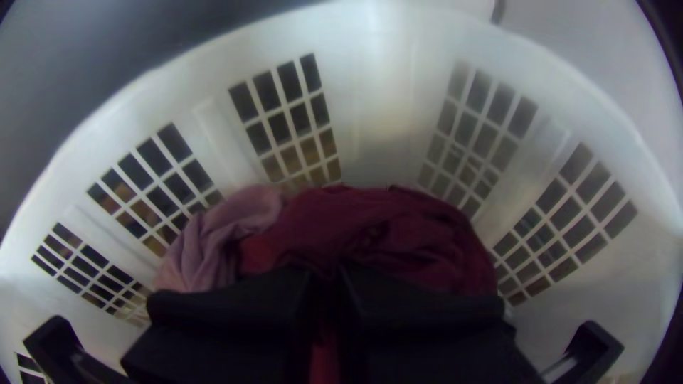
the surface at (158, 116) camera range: 15.0 cm
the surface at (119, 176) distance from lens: 15.1 cm
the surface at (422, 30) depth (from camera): 17.0 cm
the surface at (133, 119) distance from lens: 13.8 cm
